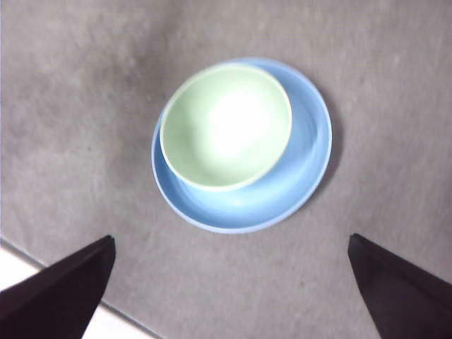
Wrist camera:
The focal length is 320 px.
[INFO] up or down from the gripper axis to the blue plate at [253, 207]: Down
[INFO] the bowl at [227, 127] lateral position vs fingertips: Left 0.6 cm
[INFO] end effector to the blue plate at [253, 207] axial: 19.3 cm
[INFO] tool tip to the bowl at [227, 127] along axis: 26.3 cm
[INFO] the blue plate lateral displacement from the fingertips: Right 2.2 cm
